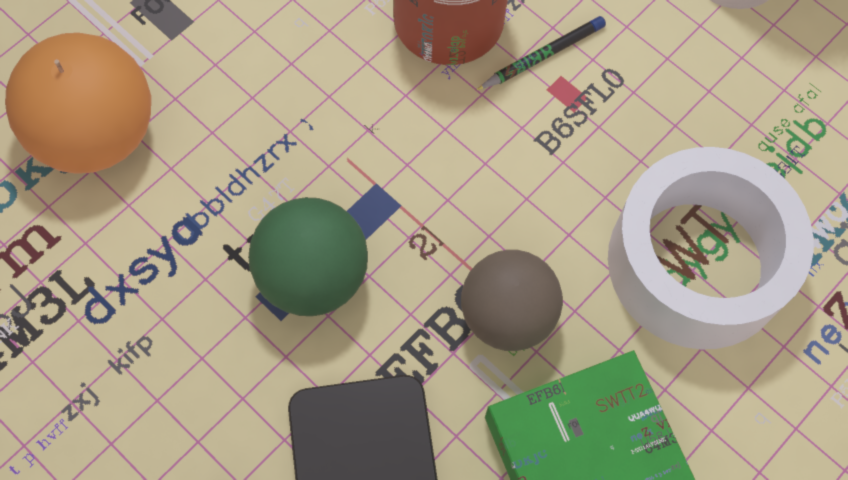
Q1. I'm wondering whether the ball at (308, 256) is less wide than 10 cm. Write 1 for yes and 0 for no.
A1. 1

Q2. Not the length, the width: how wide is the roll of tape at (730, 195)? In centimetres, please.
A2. ~11.5 cm.

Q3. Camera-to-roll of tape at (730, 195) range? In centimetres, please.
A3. ~67.0 cm.

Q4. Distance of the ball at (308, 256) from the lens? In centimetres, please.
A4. ~60.7 cm.

